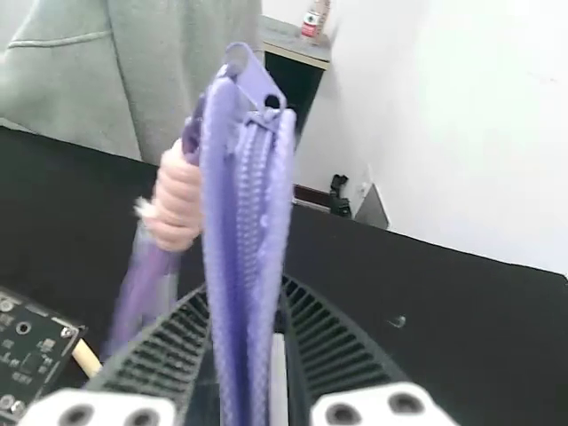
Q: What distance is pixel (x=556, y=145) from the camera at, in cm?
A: 62.5 centimetres
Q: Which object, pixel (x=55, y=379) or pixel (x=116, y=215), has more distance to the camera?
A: Pixel (x=116, y=215)
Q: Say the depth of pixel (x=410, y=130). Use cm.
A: 111.4 centimetres
